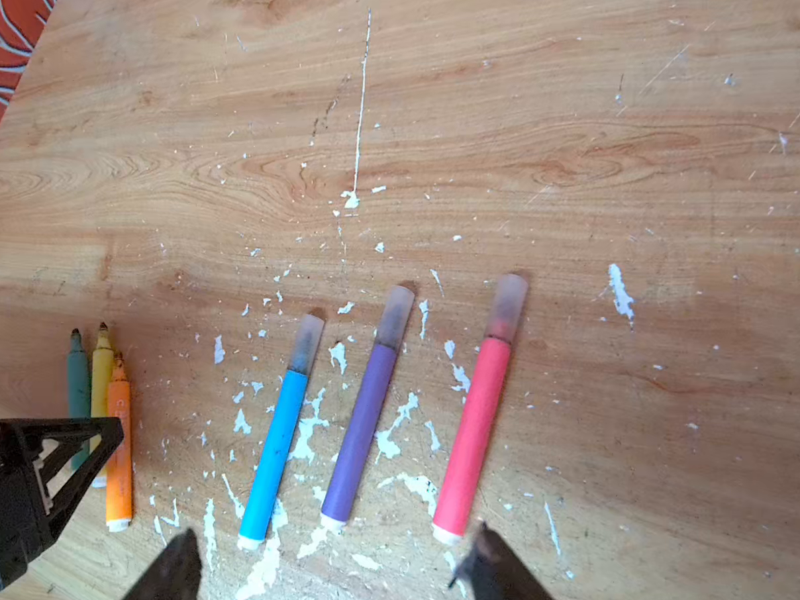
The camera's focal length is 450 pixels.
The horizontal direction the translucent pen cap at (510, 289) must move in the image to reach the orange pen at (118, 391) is left.
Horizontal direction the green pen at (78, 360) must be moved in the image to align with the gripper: right.
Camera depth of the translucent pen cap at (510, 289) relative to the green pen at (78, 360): closer.
